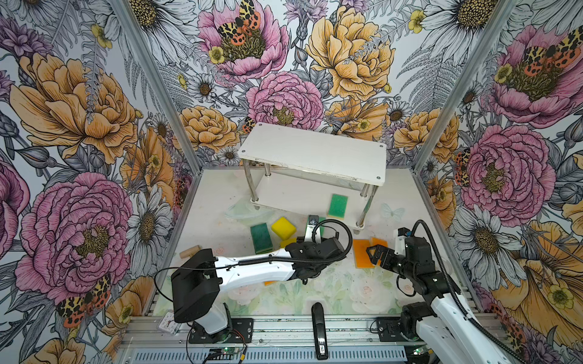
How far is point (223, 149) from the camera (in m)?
1.197
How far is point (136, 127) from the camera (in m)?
0.815
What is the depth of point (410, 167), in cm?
129.5
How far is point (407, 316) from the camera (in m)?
0.669
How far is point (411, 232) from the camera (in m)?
0.729
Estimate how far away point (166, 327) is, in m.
0.745
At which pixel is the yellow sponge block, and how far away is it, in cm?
(285, 230), 99.2 cm
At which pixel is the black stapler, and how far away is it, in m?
(317, 310), 0.764 m
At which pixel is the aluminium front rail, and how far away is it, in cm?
(212, 341), 66.3 cm
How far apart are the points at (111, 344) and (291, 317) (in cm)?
54.6
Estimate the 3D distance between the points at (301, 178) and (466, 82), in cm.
77.8
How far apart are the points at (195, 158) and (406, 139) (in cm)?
109.2
